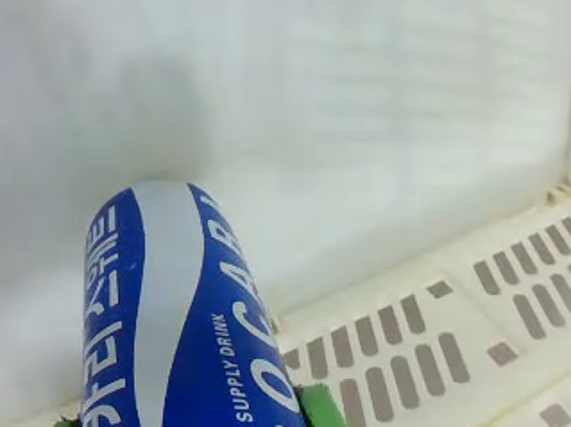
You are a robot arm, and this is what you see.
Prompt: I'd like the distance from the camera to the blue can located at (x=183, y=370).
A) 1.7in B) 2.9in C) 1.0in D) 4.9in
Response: D) 4.9in

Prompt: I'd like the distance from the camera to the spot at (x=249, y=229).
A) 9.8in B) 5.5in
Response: A) 9.8in

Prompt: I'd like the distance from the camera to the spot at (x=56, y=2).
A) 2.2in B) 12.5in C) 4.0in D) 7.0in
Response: D) 7.0in

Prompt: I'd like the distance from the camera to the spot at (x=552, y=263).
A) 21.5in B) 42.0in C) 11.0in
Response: C) 11.0in

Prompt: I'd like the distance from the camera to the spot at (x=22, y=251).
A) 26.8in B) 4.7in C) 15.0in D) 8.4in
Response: D) 8.4in

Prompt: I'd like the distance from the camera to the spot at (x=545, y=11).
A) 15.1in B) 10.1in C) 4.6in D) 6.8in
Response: B) 10.1in

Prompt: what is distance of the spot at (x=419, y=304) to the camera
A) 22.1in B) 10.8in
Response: B) 10.8in

